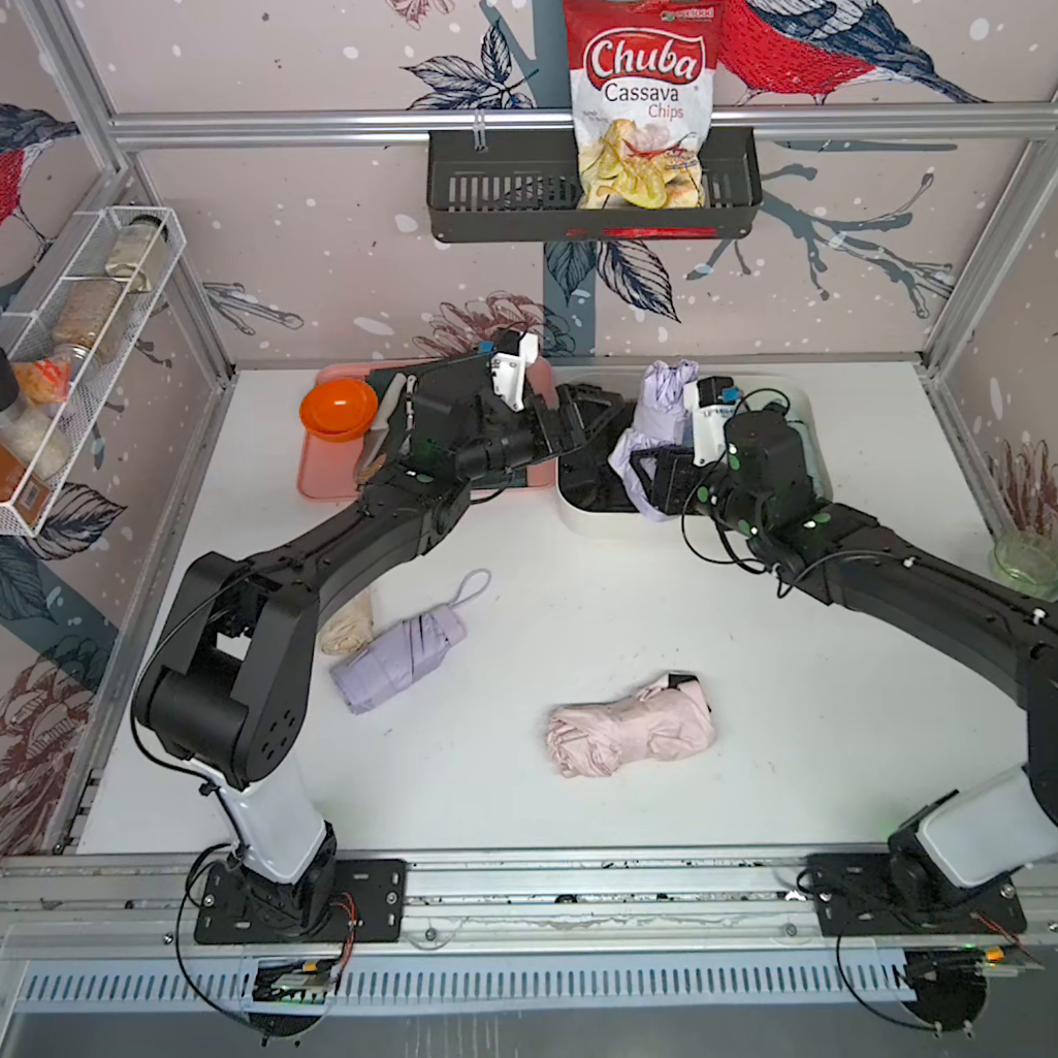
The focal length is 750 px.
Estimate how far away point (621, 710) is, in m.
0.820
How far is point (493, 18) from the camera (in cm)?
88.6
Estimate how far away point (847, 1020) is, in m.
0.693
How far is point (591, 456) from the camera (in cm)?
98.4
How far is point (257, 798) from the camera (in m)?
0.538
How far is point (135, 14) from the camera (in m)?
0.855
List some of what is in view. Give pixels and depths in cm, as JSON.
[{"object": "pink folded umbrella", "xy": [673, 716], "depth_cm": 81.4}, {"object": "white wire spice rack", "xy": [57, 361], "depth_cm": 71.4}, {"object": "Chuba cassava chips bag", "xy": [644, 70], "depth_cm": 82.8}, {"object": "pink plastic tray", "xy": [330, 370], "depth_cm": 120.9}]
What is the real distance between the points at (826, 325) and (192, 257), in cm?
100.3
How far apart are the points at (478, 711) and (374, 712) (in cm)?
11.9
